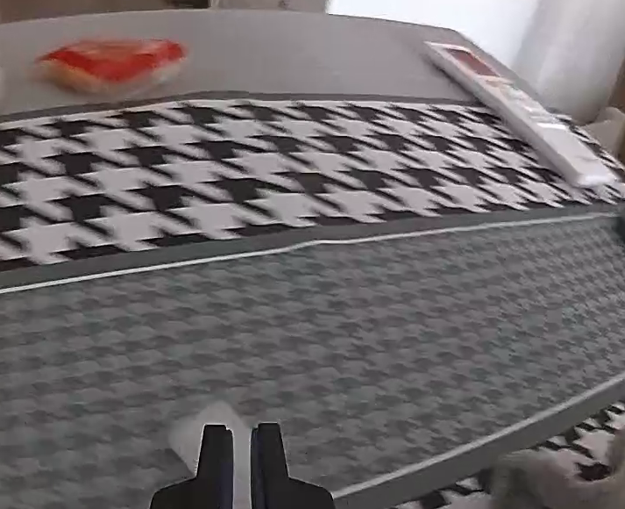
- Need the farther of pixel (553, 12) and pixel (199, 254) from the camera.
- Pixel (553, 12) is farther.
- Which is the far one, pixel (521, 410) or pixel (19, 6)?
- Pixel (19, 6) lies farther out.
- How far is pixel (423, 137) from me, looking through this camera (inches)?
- Roughly 13.2 inches from the viewpoint.
